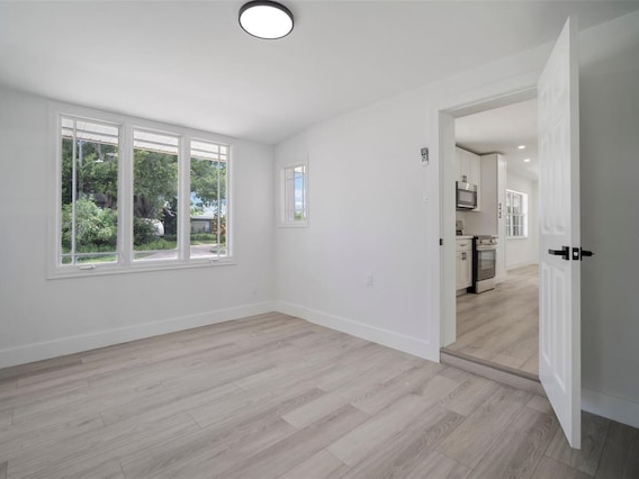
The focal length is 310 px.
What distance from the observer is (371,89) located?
3.00 meters

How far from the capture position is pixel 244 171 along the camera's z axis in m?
4.47

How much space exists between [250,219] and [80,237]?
1.98 metres

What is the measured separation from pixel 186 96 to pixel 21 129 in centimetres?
149

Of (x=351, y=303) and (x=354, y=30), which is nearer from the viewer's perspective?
(x=354, y=30)

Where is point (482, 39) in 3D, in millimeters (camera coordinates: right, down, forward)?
(1156, -1418, 2210)

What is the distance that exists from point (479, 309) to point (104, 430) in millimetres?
4172

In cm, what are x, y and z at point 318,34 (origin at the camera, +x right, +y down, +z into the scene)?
(0, -143, 218)

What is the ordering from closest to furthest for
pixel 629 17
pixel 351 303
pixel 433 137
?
pixel 629 17
pixel 433 137
pixel 351 303

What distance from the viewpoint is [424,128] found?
2902 millimetres

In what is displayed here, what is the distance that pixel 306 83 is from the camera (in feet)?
9.51

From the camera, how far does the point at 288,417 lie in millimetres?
1982

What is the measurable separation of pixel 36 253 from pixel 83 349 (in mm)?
1031

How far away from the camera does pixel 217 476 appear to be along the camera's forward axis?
150cm

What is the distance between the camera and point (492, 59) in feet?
8.02

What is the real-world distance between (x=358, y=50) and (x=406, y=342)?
2.58 meters

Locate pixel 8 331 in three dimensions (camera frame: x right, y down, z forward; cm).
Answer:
(-278, 82, 280)

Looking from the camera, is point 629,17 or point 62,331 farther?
point 62,331

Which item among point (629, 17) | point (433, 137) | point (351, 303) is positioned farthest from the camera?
point (351, 303)

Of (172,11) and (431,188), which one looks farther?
(431,188)

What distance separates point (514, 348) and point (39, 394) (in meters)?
3.88

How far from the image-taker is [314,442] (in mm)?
1741

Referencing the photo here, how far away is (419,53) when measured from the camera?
7.86 ft
